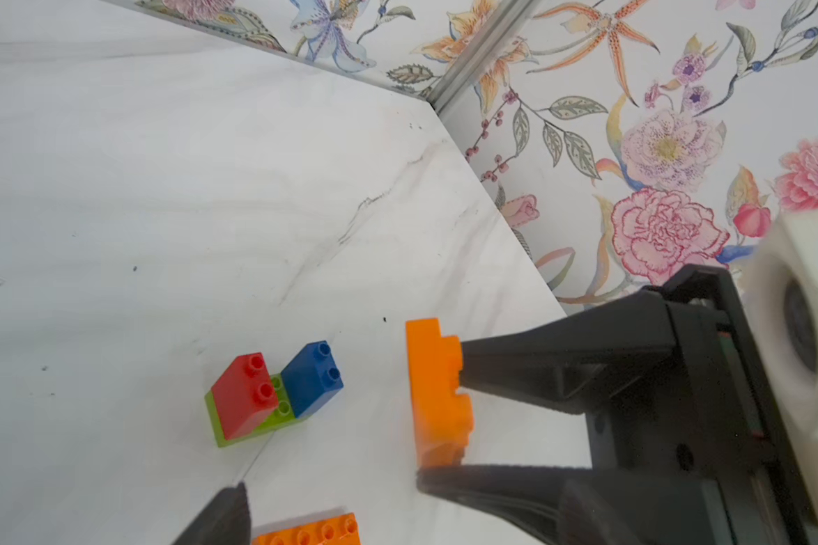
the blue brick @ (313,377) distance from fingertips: 20.6cm
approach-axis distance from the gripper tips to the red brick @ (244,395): 13.1cm
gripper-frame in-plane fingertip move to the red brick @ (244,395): Left: 8.8cm, down: 9.3cm
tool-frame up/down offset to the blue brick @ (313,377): Down: 11.0cm
